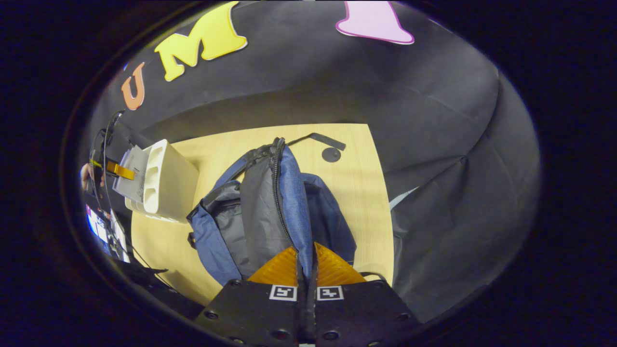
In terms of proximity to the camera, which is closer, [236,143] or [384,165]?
[236,143]

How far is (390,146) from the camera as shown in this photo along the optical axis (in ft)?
1.758

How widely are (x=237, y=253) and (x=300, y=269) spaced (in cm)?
33.4

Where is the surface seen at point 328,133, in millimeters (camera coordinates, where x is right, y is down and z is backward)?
(84, -213, -507)

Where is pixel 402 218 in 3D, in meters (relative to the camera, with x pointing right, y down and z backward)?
(0.605, 0.210, -0.829)

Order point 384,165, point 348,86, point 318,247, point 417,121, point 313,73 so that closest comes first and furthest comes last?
point 318,247 < point 313,73 < point 348,86 < point 417,121 < point 384,165

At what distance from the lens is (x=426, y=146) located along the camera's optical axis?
17.93 inches

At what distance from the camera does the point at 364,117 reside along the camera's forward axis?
468 millimetres

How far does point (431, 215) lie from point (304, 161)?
2.329ft

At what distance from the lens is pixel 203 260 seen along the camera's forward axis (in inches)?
13.55

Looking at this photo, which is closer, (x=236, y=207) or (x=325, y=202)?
(x=325, y=202)

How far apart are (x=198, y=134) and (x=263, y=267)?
0.735 meters

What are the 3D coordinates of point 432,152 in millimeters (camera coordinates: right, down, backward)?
(505, -161, -464)

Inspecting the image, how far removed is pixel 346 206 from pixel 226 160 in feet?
1.406

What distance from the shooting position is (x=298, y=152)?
0.483 metres

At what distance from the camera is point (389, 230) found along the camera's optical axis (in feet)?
1.157

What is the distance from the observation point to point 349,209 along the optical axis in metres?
0.390

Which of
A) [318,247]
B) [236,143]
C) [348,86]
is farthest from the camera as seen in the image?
[236,143]

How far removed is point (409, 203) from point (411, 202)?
0.017 m

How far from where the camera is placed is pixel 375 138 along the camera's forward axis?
0.533 metres

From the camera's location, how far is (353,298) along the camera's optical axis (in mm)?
58

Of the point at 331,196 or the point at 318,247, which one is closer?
the point at 318,247

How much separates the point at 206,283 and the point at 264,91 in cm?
67.5
